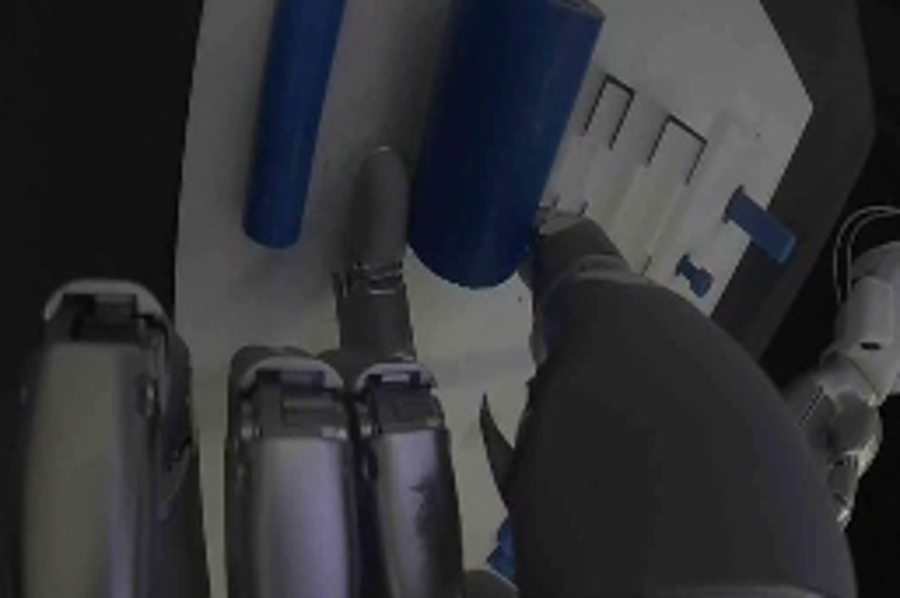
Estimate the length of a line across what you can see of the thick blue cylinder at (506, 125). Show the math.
Physical span: about 3.3 cm
Endpoints: (428, 106), (560, 139)
Apparent span = sqrt((560 - 428)^2 + (139 - 106)^2) = 136 px
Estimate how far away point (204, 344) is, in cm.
12.1
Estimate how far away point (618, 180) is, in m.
0.168
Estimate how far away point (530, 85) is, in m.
0.099
